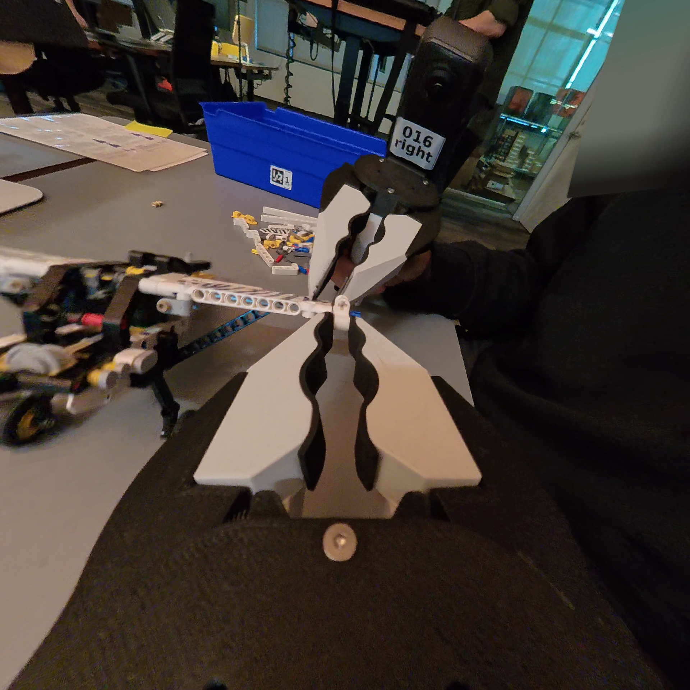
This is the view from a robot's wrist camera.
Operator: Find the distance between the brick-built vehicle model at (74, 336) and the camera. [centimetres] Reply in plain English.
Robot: The brick-built vehicle model at (74, 336) is at a depth of 13.1 cm.
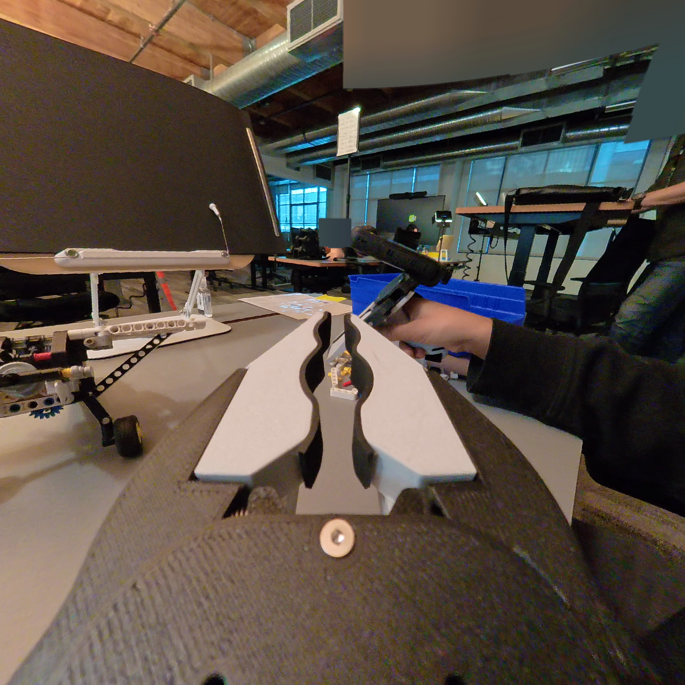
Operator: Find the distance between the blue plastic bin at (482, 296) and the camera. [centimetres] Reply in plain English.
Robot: The blue plastic bin at (482, 296) is at a depth of 60.5 cm.
